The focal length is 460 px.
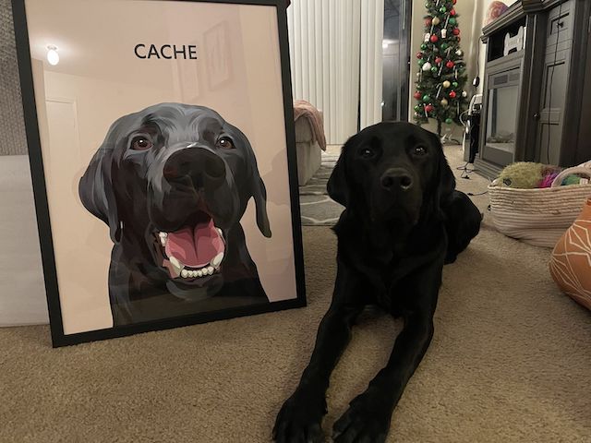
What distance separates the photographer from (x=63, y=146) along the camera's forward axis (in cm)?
112

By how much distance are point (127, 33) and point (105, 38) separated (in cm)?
5

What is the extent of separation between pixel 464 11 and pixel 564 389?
555 cm

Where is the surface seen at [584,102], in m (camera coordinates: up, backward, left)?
(0.61, -2.36, -1.48)

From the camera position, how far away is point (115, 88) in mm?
1146

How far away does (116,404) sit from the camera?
93 centimetres

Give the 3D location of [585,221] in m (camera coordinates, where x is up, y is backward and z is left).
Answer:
(0.00, -1.29, -0.82)

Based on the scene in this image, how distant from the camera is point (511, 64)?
3115mm

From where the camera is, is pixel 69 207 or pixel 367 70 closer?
pixel 69 207

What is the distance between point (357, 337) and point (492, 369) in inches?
12.9

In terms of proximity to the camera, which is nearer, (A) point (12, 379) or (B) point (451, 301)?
(A) point (12, 379)

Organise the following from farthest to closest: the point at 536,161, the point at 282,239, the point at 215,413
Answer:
the point at 536,161, the point at 282,239, the point at 215,413

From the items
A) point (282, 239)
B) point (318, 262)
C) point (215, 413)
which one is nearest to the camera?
point (215, 413)

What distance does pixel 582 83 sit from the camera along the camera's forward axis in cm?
235

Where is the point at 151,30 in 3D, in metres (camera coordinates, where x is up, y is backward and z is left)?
(0.48, -1.16, 0.36)

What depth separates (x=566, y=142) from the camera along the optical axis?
2.43m

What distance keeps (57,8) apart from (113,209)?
488 millimetres

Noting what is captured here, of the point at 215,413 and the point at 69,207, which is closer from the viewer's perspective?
the point at 215,413

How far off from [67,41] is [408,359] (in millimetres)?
1072

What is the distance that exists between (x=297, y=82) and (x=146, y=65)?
480 centimetres

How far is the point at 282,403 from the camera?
0.92 meters

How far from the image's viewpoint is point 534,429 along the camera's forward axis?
2.71ft

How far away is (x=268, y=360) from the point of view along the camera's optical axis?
1.08 m
